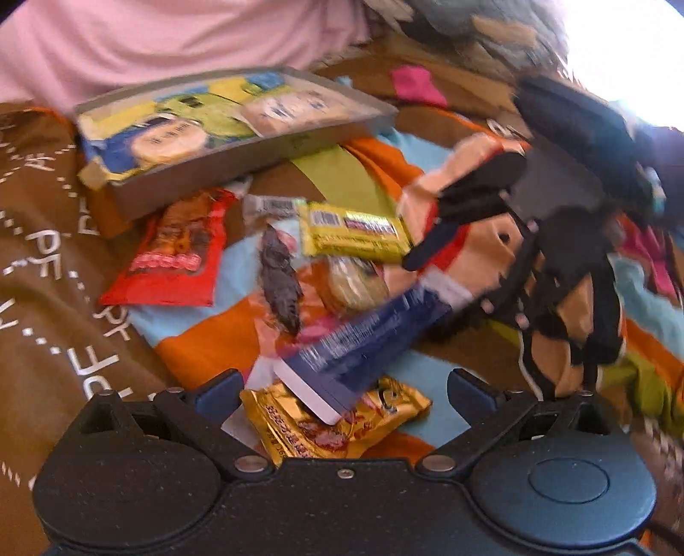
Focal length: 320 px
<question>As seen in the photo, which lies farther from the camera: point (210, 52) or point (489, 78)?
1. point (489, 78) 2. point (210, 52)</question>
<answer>1</answer>
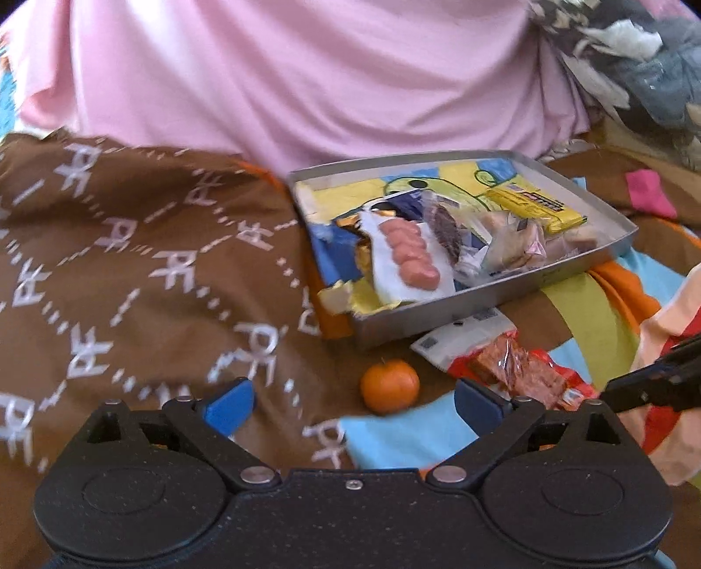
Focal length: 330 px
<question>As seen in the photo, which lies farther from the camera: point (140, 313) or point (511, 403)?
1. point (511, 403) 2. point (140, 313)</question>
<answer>2</answer>
